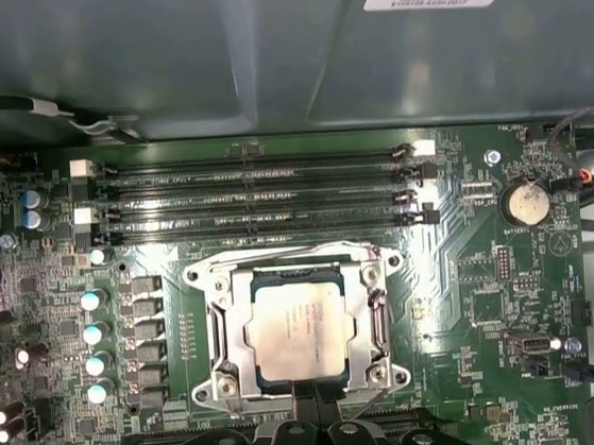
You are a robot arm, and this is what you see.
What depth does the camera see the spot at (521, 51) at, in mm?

About 131 millimetres

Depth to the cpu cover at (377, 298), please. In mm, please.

About 194 millimetres

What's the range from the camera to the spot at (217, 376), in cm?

About 18.7 centimetres

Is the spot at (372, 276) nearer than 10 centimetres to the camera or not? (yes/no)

No

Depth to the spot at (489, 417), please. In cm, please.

About 20.0 centimetres

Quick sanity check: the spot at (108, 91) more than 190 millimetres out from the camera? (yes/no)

No

